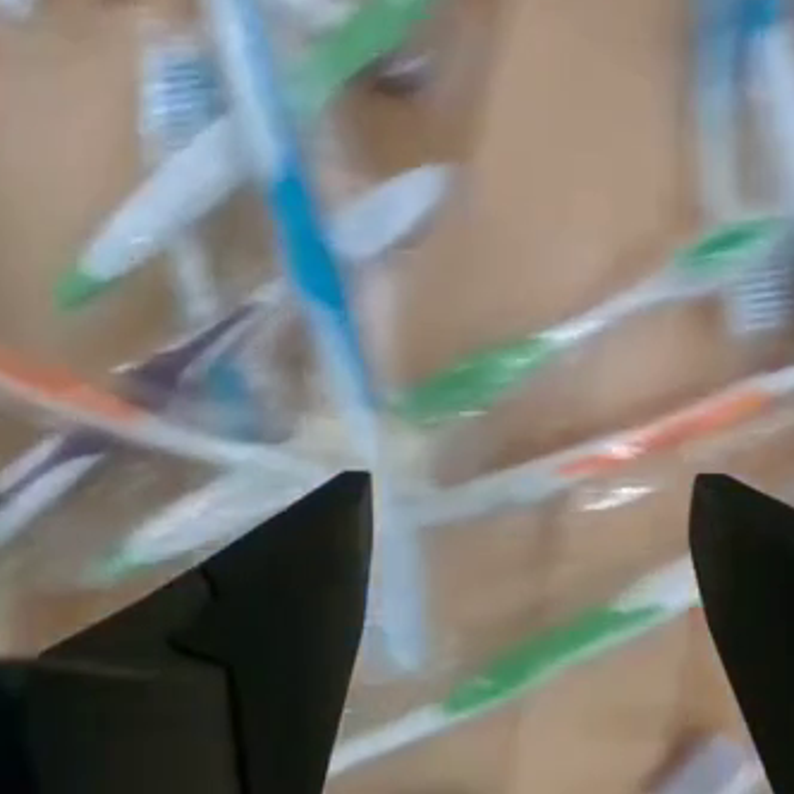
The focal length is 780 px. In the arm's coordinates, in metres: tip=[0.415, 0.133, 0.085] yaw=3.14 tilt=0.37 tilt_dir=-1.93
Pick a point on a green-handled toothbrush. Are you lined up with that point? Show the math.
Green-handled toothbrush: at (462, 391)
Where the gripper would land: (450, 440)
Offset right in the image ≈ 0.003 m
Offset up in the image ≈ 0.013 m
Image right, in the arm's axes = (cos(yaw), sin(yaw)) = (cos(3.14), sin(3.14)) = (-1.000, 0.002)
Image up, in the arm's axes = (-sin(yaw), cos(yaw)) = (-0.002, -1.000)
Move = offset right × image right + offset up × image up = 0.003 × (-1.000, 0.002) + 0.013 × (-0.002, -1.000) = (-0.003, -0.013) m
Target = tip + move = (0.415, 0.133) + (-0.003, -0.013) = (0.412, 0.120) m
Distance to move = √((-0.003)² + (-0.013)²) = 0.013 m
Lined up (within 0.02 m)? 0.013 < 0.02, so yes
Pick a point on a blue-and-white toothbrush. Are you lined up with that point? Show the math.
Blue-and-white toothbrush: at (398, 591)
Where the gripper would land: (450, 440)
Offset right in the image ≈ -0.013 m
Offset up in the image ≈ -0.038 m
Image right, in the arm's axes = (cos(yaw), sin(yaw)) = (cos(3.14), sin(3.14)) = (-1.000, 0.002)
Image up, in the arm's axes = (-sin(yaw), cos(yaw)) = (-0.002, -1.000)
Move = offset right × image right + offset up × image up = -0.013 × (-1.000, 0.002) + (-0.038) × (-0.002, -1.000) = (0.013, 0.038) m
Target = tip + move = (0.415, 0.133) + (0.013, 0.038) = (0.428, 0.171) m
Distance to move = √(0.013² + 0.038²) = 0.040 m
Lined up (within 0.02 m)? 0.040 ≥ 0.02, so no
